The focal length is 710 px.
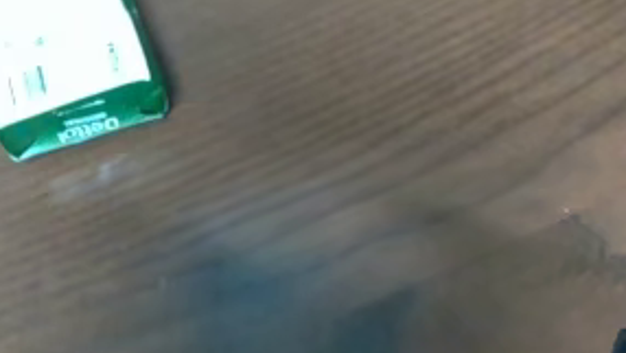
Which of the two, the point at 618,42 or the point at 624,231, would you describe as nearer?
the point at 624,231

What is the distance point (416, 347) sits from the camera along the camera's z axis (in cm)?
20.6

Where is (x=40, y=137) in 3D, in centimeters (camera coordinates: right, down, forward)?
(-9.2, -1.3, 23.1)

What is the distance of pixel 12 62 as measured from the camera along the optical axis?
9.13 inches

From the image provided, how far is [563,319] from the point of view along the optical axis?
0.684ft

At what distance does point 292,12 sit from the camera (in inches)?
10.69

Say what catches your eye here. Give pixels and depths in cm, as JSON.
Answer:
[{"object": "green-white packet", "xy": [66, 42], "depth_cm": 23.4}]

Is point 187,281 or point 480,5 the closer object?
point 187,281

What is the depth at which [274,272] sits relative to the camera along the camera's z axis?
0.717 ft

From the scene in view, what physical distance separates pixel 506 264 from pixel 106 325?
12.0cm

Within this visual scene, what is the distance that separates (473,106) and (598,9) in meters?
0.065

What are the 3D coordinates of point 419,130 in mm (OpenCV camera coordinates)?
(35, -16, 242)

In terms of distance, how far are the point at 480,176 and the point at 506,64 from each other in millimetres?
47

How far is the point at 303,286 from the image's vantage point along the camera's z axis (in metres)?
0.216

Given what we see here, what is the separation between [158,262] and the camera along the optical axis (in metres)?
0.221

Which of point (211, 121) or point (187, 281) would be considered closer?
point (187, 281)

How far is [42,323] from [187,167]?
6.7 centimetres

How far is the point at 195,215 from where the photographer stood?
229 millimetres
